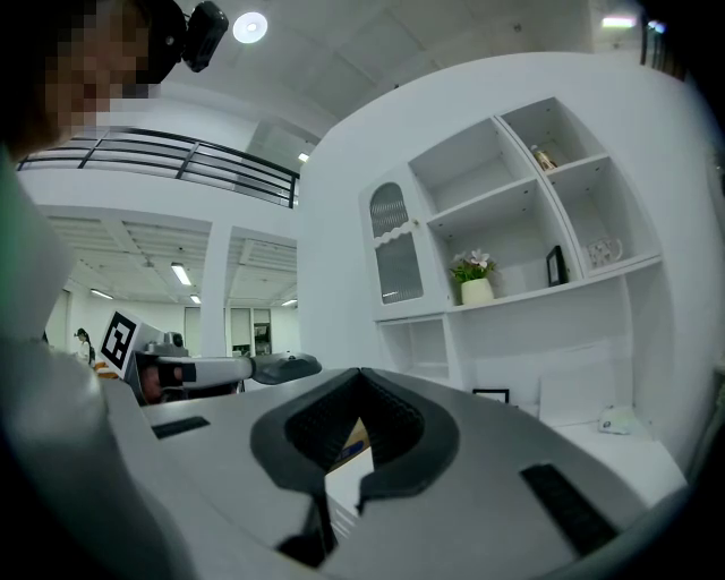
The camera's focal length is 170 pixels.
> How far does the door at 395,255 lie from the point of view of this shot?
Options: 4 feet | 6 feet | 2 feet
2 feet
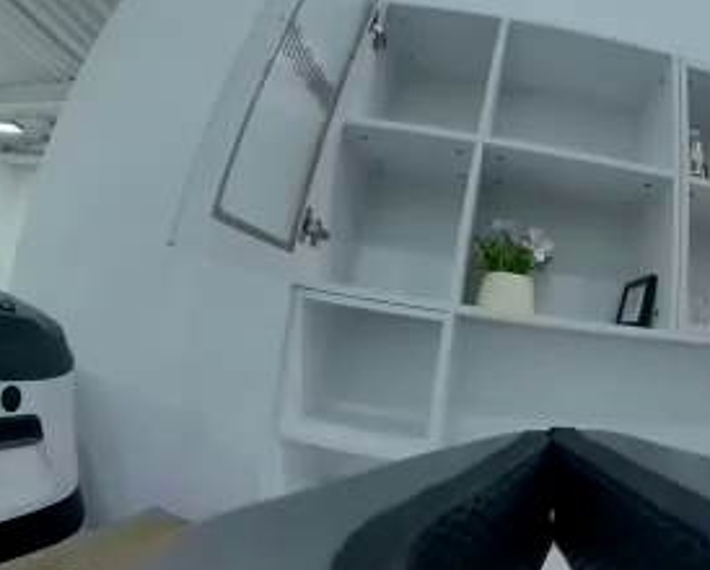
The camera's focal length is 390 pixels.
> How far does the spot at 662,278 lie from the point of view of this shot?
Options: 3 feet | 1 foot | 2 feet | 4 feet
2 feet
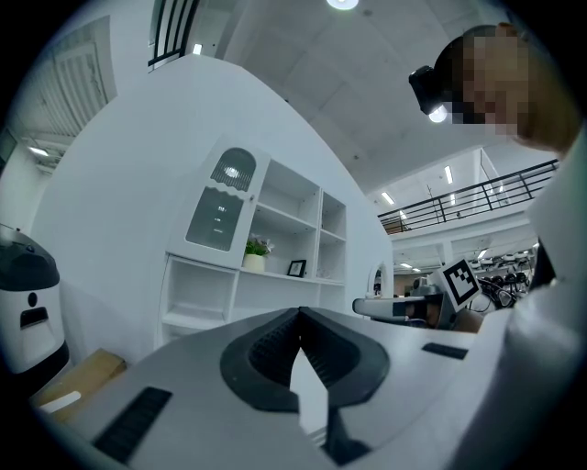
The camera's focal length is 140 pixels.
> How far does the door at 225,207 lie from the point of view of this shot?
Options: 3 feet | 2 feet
2 feet
